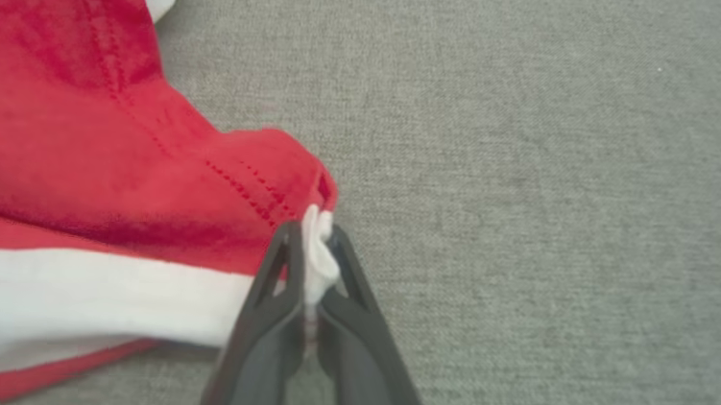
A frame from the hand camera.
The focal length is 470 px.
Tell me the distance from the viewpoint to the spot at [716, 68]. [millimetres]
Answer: Approximately 178 millimetres.
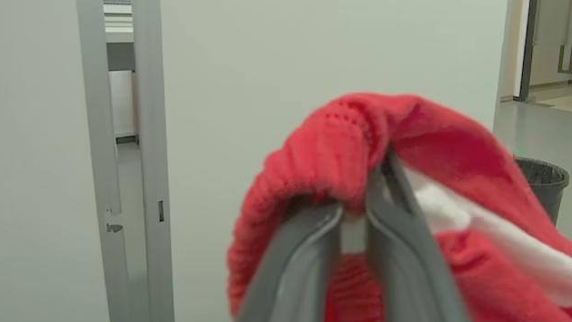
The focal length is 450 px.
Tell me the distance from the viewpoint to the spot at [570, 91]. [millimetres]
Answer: Approximately 4190 millimetres.
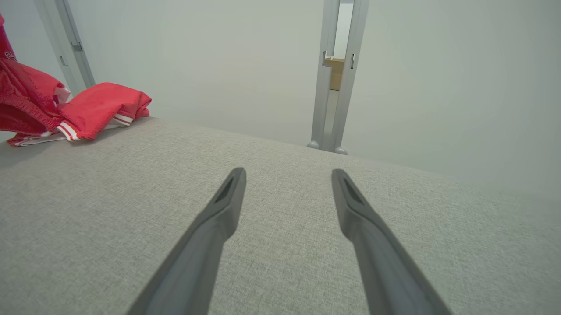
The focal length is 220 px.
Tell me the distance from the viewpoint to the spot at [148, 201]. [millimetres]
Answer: Approximately 239 millimetres.
